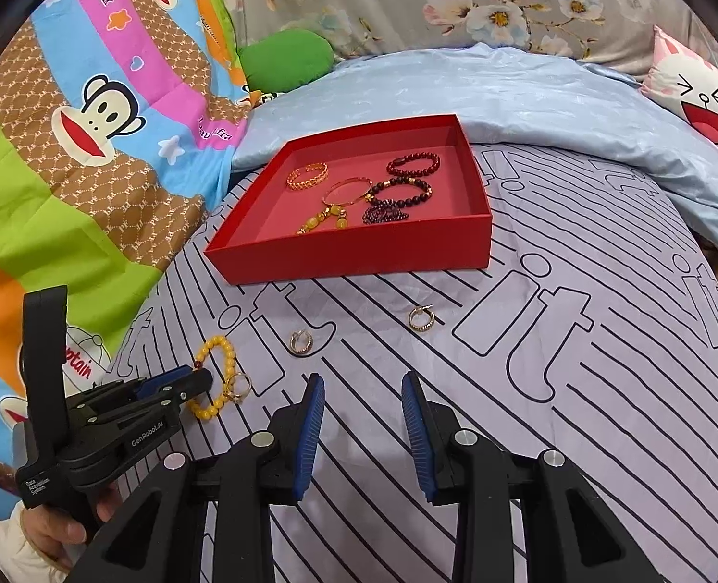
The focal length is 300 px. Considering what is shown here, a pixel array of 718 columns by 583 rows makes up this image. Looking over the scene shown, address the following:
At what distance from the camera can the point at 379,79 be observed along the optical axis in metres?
0.604

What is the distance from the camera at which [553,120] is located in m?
0.305

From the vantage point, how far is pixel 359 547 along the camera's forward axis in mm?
117

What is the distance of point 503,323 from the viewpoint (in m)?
0.182

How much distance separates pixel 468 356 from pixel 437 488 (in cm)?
12.7

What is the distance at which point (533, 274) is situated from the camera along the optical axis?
0.648ft

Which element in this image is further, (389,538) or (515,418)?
(515,418)

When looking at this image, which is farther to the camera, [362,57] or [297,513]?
[362,57]

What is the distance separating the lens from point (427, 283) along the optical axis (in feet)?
0.721

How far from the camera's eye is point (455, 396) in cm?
16.1

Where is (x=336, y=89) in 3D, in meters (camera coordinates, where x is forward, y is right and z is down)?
(0.620, -0.057, -0.507)

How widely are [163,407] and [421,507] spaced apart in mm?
153

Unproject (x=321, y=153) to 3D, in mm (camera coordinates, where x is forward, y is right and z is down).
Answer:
(395, -54, -199)

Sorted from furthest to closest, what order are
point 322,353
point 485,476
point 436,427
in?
1. point 322,353
2. point 436,427
3. point 485,476

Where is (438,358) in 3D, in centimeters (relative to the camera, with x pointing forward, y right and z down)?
(18.0, 5.0, 4.2)

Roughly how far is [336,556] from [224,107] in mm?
831

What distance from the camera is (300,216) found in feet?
1.073

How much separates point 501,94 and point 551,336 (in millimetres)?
462

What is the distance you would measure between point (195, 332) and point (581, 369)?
1.044 ft

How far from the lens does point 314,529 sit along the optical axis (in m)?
0.128

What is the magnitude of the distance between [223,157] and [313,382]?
0.510 m

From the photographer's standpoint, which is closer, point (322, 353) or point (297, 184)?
point (322, 353)

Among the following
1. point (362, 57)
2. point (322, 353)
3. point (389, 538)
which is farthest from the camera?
point (362, 57)
